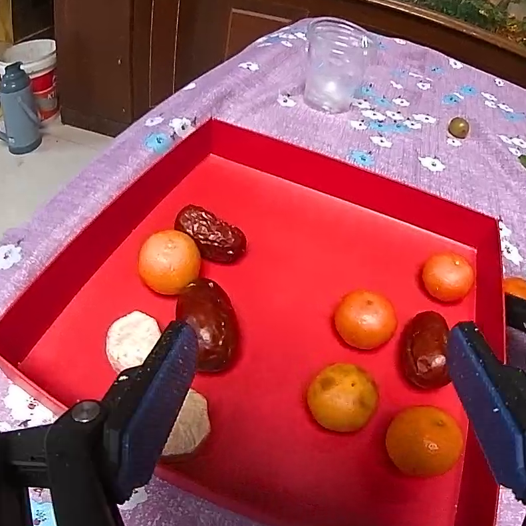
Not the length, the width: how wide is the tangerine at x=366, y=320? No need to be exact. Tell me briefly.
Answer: Something like 3 centimetres.
